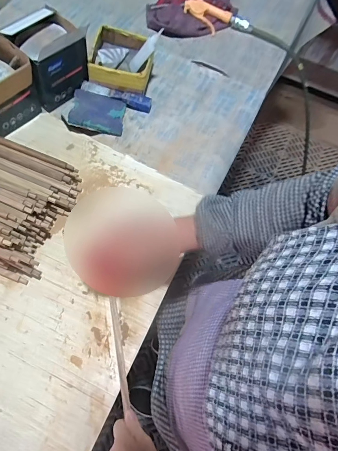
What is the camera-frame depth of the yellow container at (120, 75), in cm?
69.5
